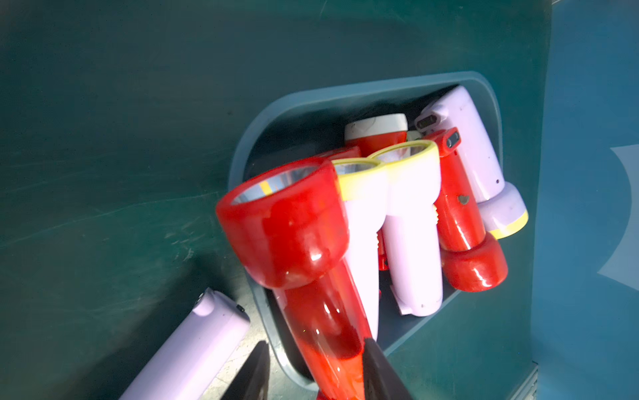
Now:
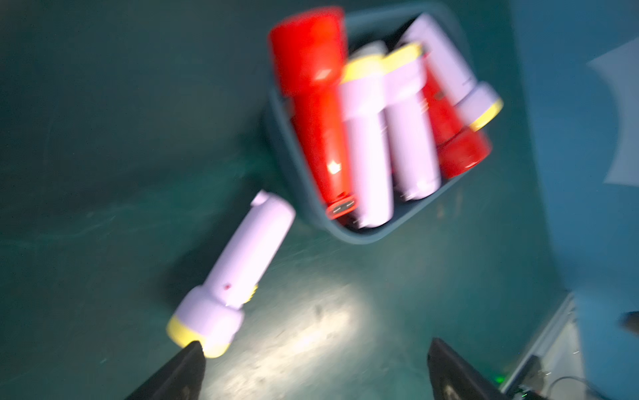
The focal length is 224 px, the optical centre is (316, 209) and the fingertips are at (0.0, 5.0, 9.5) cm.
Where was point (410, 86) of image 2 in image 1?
[424, 198]
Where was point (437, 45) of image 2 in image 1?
[468, 133]
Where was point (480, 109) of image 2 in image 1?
[509, 218]
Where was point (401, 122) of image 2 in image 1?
[406, 235]
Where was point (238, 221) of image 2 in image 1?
[169, 329]
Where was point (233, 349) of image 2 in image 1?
out of view
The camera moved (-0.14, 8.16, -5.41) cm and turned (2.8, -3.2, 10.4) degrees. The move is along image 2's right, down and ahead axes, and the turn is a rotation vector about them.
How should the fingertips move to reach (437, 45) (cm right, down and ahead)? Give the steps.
In image 1: (468, 133)
Lens distortion: small, but non-square pixels can throw off triangulation
Depth ≈ 22.2 cm
Right of the camera ≈ 12.1 cm
Down from the camera ≈ -15.3 cm
From the fingertips = (right, down, depth) - fingertips = (12.1, -15.3, 22.2) - (0.0, 5.0, 9.5) = (12.1, -20.3, 12.7) cm
Is that point where the fingertips would close? no
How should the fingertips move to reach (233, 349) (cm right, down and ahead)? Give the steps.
In image 1: out of view, so can't triangulate
Depth ≈ 20.1 cm
Right of the camera ≈ -7.4 cm
Down from the camera ≈ 11.8 cm
From the fingertips = (right, down, depth) - fingertips = (-7.4, 11.8, 20.1) - (0.0, 5.0, 9.5) = (-7.4, 6.8, 10.6) cm
Is that point where the fingertips would close? no
